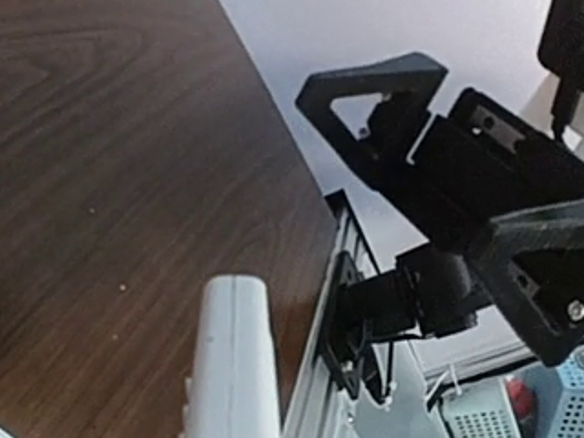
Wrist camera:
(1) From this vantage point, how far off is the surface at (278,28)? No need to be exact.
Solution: roughly 28 inches
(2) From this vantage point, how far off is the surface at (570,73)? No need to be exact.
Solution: roughly 9 inches
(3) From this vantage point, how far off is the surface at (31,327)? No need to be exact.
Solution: roughly 9 inches
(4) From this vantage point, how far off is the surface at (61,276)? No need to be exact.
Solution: roughly 10 inches
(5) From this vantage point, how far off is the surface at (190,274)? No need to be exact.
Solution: roughly 14 inches
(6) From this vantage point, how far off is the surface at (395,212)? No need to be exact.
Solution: roughly 31 inches
